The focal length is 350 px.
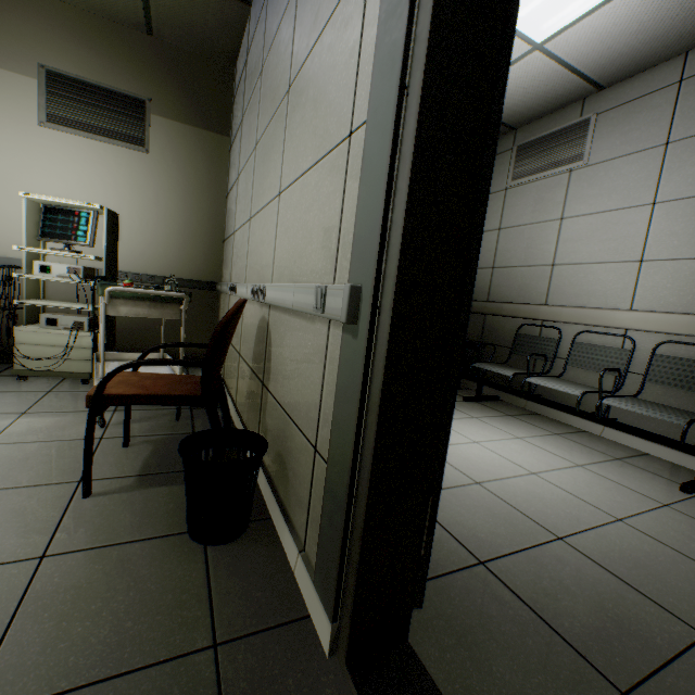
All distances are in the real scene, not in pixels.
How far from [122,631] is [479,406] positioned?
353cm

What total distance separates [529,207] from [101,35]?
15.4ft

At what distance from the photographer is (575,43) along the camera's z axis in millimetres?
2883

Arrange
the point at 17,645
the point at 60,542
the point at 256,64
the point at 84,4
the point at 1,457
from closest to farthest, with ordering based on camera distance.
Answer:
the point at 17,645 → the point at 60,542 → the point at 1,457 → the point at 256,64 → the point at 84,4

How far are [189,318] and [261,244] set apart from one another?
230 centimetres

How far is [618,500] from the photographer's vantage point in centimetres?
205

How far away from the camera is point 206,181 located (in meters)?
3.82

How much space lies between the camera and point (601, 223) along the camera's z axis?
11.1 feet

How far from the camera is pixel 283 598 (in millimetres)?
1116

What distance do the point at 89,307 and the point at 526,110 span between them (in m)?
4.83

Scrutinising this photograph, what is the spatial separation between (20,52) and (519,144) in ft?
16.7

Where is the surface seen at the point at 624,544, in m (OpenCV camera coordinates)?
(1.29, 0.92, 1.62)

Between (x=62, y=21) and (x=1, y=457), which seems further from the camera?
(x=62, y=21)

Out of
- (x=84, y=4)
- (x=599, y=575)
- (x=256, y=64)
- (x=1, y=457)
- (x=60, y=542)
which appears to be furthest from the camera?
(x=84, y=4)

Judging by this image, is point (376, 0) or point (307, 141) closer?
point (376, 0)

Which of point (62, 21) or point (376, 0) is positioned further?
point (62, 21)

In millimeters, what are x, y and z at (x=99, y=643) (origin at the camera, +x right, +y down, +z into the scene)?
(-655, 781, 917)

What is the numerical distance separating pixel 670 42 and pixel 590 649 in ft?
13.7

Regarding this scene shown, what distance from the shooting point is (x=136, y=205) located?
3.58 metres

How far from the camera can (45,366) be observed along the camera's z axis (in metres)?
2.84

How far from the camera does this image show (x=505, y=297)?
4.31 meters

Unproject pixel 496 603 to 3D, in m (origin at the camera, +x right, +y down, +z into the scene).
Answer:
(0.51, 0.88, 1.20)

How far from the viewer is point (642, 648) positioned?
3.58 feet
